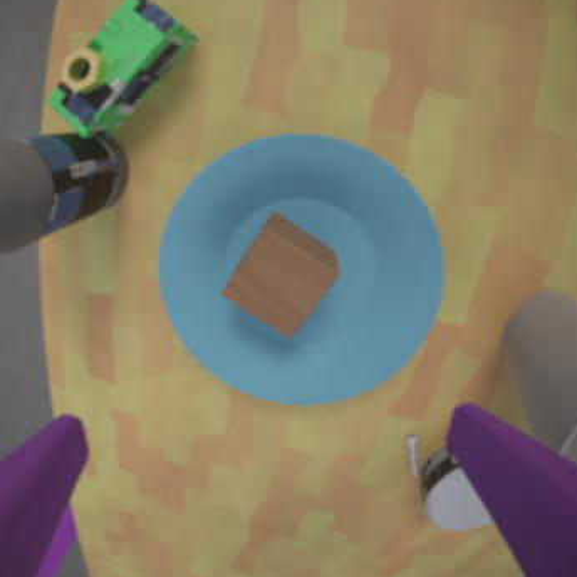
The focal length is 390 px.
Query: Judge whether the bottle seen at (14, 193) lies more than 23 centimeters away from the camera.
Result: no
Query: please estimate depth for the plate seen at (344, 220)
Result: about 20.6 centimeters
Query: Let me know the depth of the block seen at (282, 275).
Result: about 17.7 centimeters
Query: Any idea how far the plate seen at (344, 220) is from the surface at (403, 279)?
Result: about 4.4 centimeters
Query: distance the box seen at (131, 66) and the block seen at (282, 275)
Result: about 12.1 centimeters
